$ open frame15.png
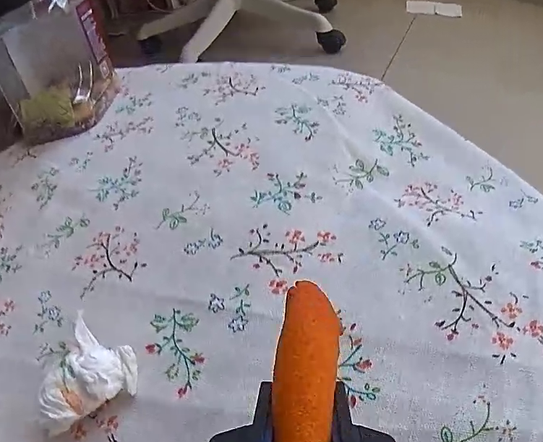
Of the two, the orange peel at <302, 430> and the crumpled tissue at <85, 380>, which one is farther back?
the crumpled tissue
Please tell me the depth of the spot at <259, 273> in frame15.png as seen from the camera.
24.3cm
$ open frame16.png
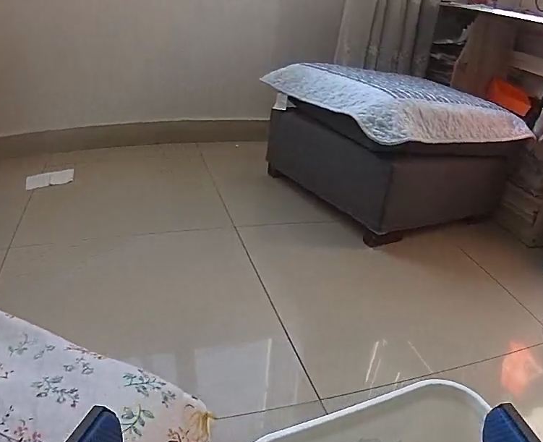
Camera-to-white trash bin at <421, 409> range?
34.9cm
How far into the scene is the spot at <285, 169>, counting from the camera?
139.7cm
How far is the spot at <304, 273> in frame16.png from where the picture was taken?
98.5cm
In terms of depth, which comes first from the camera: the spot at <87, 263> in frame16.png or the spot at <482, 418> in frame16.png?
the spot at <482, 418> in frame16.png
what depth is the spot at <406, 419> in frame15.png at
16.7cm
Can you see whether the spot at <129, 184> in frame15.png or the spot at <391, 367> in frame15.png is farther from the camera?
the spot at <129, 184> in frame15.png
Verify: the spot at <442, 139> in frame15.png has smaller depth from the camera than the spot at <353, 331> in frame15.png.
no
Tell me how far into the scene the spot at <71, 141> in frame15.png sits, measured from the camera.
39.3cm
